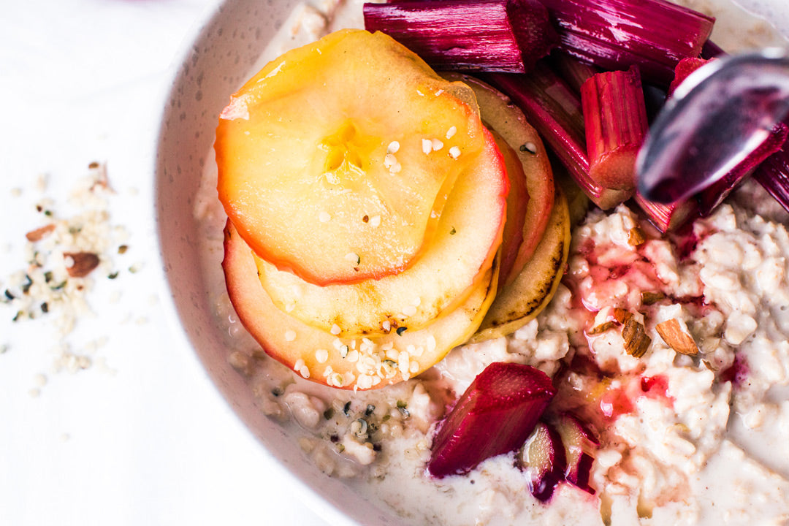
The object referred to as the pink rhubarb chunk at [491, 417] is roughly 37 mm long.
The width across the pink rhubarb chunk at [491, 417] works out to 19 mm.
The rhubarb stalk piece at [558, 125] has a width of 12 mm.
The direct distance between the rhubarb stalk piece at [558, 125] and the sliced apple ring at [335, 350] works out to 81 mm.
